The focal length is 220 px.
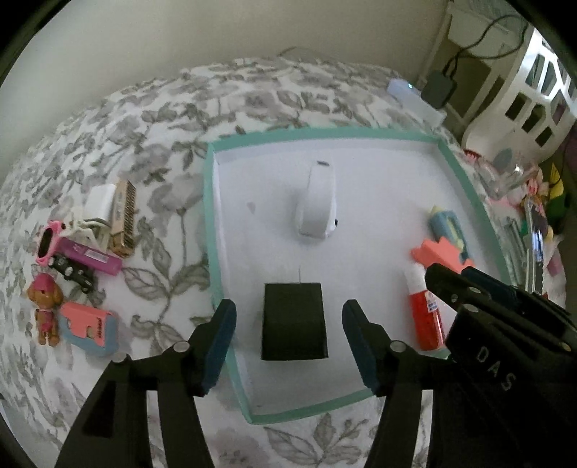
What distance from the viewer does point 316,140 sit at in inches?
8.15

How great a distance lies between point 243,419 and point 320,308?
0.107 m

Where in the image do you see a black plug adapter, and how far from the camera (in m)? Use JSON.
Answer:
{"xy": [294, 320], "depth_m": 0.130}

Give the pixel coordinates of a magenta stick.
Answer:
[90,253]

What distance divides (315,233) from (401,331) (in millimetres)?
108

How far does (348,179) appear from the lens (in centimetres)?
20.7

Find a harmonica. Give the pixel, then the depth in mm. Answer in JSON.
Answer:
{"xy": [124, 215], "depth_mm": 164}

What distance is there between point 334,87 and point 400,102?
125mm

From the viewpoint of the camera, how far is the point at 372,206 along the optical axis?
197mm

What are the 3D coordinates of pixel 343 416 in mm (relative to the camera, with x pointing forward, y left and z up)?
(131, -43, -131)

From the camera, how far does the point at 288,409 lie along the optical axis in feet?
0.434

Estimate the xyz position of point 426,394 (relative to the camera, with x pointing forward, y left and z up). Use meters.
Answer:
(0.135, -0.124, -0.131)

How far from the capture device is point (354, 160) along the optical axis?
0.713 ft

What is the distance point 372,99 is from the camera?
28.0 centimetres

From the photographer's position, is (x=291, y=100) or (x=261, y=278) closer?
(x=261, y=278)

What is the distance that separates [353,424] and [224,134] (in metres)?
0.313

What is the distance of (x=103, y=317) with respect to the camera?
128 millimetres

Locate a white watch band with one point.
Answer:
(317,202)

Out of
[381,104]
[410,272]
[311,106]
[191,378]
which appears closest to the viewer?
[191,378]

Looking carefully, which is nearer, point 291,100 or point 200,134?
point 200,134

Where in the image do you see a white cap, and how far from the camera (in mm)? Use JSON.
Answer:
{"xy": [416, 278], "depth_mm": 174}

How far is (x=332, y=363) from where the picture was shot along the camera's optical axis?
146 millimetres

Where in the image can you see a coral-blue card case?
(90, 328)
